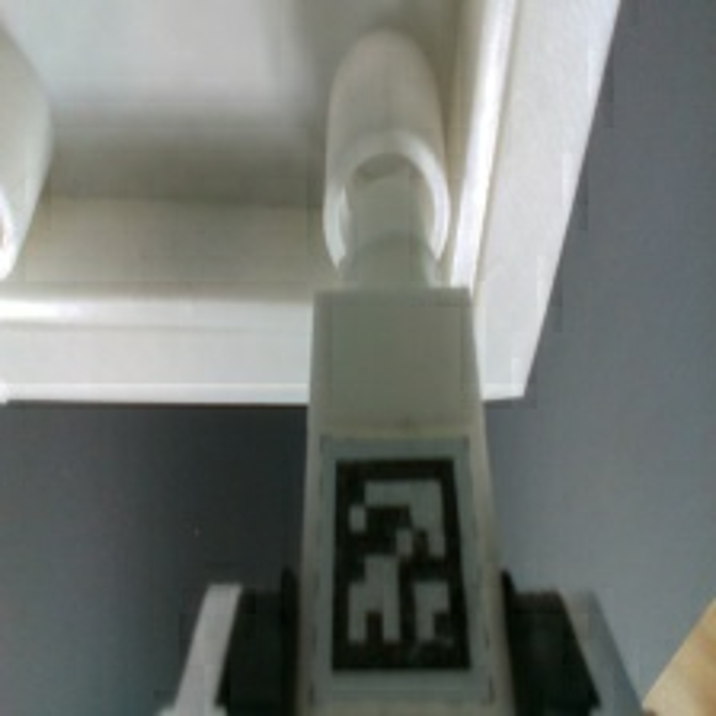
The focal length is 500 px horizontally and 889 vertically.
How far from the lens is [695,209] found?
0.168m

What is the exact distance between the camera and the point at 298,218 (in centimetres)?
16.0

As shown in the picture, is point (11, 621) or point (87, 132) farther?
point (11, 621)

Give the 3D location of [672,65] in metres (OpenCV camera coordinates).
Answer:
(0.090, -0.047, 0.146)

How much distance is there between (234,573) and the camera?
281 mm

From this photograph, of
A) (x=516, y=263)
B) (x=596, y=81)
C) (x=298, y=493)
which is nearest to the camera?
(x=596, y=81)

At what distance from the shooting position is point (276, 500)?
24.7 cm

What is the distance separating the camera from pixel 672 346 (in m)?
0.197

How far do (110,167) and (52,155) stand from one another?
17 millimetres

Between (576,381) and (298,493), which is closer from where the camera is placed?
(576,381)

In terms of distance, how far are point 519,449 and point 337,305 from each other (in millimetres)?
157

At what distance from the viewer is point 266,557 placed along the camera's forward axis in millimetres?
273

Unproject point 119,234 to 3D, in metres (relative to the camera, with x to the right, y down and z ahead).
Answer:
(-0.074, -0.020, 0.154)

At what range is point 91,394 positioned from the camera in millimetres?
162

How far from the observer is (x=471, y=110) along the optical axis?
12.2 cm

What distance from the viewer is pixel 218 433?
0.224m

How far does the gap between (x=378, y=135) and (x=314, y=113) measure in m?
0.034

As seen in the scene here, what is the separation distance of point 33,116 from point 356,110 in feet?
0.296

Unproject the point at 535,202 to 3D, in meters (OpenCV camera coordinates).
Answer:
(0.044, -0.021, 0.129)

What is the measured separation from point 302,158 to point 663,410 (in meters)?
0.165

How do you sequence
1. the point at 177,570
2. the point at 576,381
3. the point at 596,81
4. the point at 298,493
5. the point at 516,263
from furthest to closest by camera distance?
the point at 177,570 → the point at 298,493 → the point at 576,381 → the point at 516,263 → the point at 596,81

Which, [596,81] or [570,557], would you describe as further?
[570,557]

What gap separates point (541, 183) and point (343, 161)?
50 millimetres
